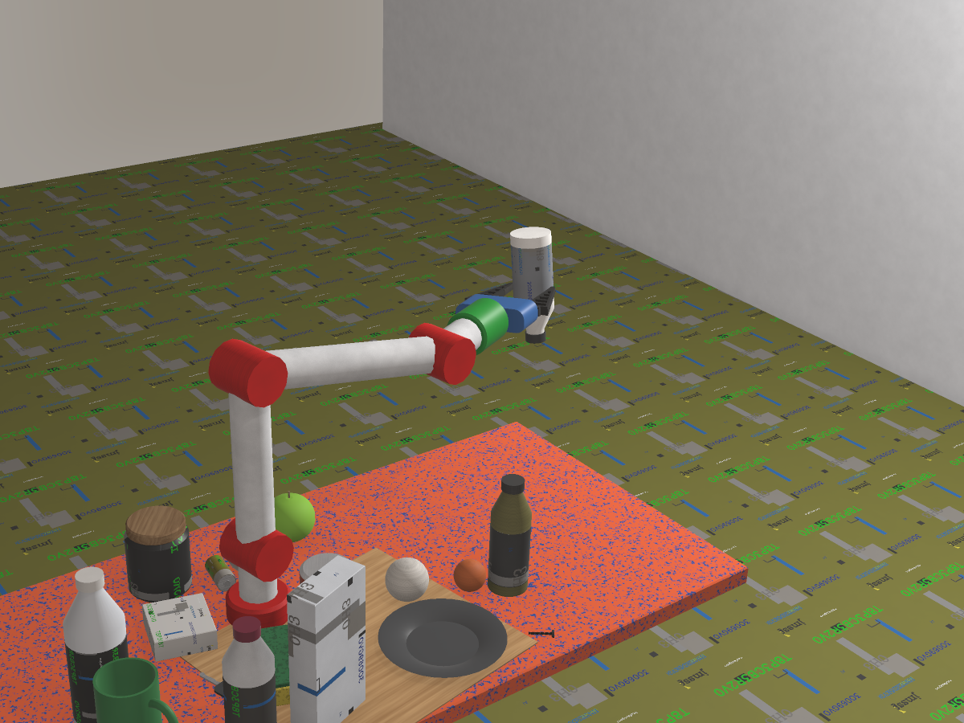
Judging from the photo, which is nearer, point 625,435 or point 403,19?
point 625,435

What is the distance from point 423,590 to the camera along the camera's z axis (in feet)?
5.906

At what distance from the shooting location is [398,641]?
172.7 centimetres

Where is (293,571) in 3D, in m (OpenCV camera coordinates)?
(-0.252, 0.280, 1.872)

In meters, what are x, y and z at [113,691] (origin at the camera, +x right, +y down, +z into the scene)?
(-0.405, 0.362, 1.540)

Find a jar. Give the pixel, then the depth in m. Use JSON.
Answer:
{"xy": [157, 553], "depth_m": 1.759}

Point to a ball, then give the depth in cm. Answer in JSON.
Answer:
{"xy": [469, 575], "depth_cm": 181.7}

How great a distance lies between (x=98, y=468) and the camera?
388.0cm

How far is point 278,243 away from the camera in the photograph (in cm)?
547.3

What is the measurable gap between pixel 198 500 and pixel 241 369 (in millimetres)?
2241

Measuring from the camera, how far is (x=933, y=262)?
4.381 meters

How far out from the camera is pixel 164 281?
16.688ft

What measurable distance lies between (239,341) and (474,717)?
1600 mm

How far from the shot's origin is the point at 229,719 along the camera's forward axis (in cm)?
153.9

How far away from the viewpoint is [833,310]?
15.643ft

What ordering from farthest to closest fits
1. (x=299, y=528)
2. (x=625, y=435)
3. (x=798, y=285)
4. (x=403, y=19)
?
1. (x=403, y=19)
2. (x=798, y=285)
3. (x=625, y=435)
4. (x=299, y=528)

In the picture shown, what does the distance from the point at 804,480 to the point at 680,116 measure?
5.707ft

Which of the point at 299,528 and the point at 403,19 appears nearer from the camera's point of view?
the point at 299,528

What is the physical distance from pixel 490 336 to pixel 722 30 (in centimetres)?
334.9
